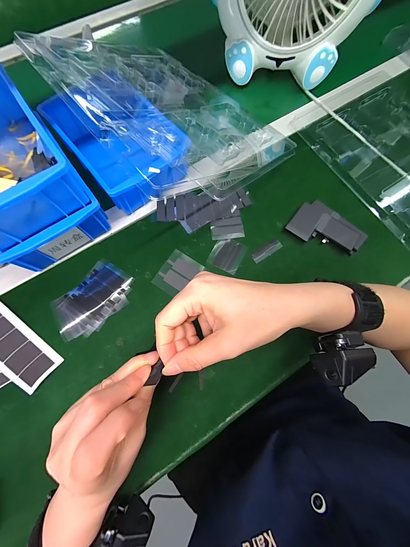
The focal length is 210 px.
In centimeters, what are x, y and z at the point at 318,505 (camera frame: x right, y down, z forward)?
(9.3, 19.0, 17.4)

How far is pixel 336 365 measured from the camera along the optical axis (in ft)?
0.619

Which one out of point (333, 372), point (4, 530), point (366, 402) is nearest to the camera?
point (333, 372)

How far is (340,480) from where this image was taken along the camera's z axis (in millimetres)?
178

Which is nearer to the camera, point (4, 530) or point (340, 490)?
point (340, 490)

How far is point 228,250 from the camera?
12.44 inches

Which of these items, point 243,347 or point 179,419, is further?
point 179,419

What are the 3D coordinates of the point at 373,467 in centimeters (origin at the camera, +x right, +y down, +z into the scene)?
(14.1, 16.3, 17.9)

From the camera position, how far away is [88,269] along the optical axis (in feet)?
1.017

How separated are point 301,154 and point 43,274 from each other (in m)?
0.463

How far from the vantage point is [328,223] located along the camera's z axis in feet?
1.053

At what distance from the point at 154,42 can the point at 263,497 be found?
716mm

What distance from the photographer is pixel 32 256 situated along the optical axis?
0.276m

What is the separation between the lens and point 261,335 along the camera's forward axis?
0.155m

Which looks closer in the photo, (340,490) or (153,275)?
(340,490)

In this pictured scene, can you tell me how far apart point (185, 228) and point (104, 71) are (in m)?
0.261

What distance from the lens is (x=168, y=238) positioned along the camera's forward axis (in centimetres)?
32.2

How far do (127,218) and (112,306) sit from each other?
0.446ft

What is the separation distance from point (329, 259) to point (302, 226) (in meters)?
0.065

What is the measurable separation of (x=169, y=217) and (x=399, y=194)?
400 mm

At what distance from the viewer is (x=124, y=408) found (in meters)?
0.136

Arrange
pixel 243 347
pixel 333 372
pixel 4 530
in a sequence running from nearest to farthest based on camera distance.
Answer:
1. pixel 243 347
2. pixel 333 372
3. pixel 4 530

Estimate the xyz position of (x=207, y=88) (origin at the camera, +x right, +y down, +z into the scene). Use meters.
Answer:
(0.005, -0.335, 0.385)
